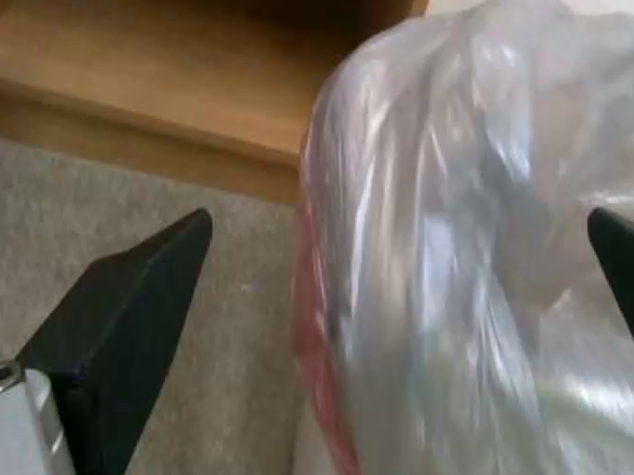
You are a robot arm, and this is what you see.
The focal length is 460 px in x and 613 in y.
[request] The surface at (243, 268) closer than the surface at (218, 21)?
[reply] Yes
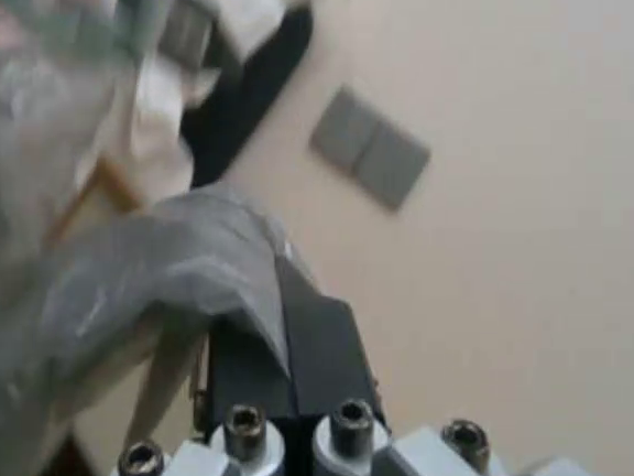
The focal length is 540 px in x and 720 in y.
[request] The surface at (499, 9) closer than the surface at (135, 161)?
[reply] No
